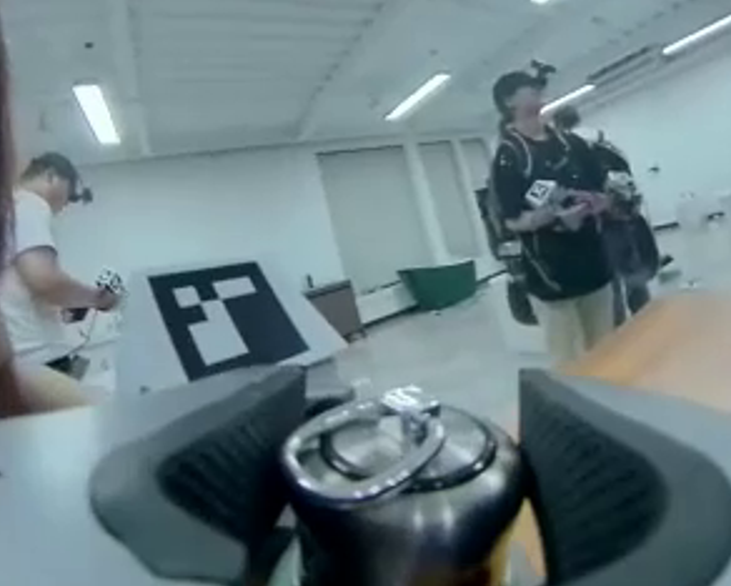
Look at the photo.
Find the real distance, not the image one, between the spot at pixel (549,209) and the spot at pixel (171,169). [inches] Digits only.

163.7

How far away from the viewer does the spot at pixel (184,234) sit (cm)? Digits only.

407.5

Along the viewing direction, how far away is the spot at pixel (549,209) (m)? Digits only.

1.150

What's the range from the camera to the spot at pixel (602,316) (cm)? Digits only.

137.1

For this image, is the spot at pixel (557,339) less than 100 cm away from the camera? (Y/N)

N.

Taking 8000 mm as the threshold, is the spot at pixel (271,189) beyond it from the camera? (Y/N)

N.

